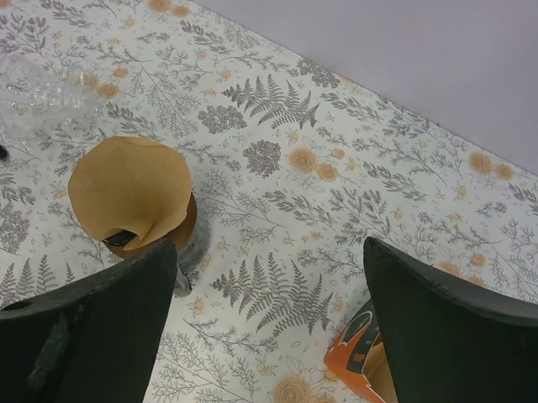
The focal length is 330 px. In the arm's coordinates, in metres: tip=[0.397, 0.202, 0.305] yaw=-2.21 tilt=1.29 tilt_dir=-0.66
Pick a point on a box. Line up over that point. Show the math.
Box: at (356, 357)
Where the gripper would land: (250, 313)
Error right in the image ≈ 0.100 m
Error up in the image ≈ -0.049 m
Image right, in the arm's axes = (cos(yaw), sin(yaw)) = (cos(-2.21), sin(-2.21)) = (-0.597, -0.803)
Image up, in the arm's axes = (-sin(yaw), cos(yaw)) = (0.803, -0.597)
Move = error right · image right + error up · image up = 0.100 · (-0.597, -0.803) + (-0.049) · (0.803, -0.597) = (-0.099, -0.051) m
Goal = tip + move = (0.397, 0.202) + (-0.099, -0.051) = (0.298, 0.151) m
Distance to move = √((-0.099)² + (-0.051)²) = 0.111 m
Lined up already (within 0.02 m)? 0.111 ≥ 0.02, so no
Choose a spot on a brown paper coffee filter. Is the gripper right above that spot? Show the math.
Brown paper coffee filter: at (131, 185)
Where the gripper would land: (250, 313)
Error right in the image ≈ -0.118 m
Error up in the image ≈ 0.100 m
Image right, in the arm's axes = (cos(yaw), sin(yaw)) = (cos(-2.21), sin(-2.21)) = (-0.597, -0.803)
Image up, in the arm's axes = (-sin(yaw), cos(yaw)) = (0.803, -0.597)
Move = error right · image right + error up · image up = -0.118 · (-0.597, -0.803) + 0.100 · (0.803, -0.597) = (0.151, 0.035) m
Goal = tip + move = (0.397, 0.202) + (0.151, 0.035) = (0.548, 0.237) m
Distance to move = √(0.151² + 0.035²) = 0.155 m
Lined up (within 0.02 m)? 0.155 ≥ 0.02, so no
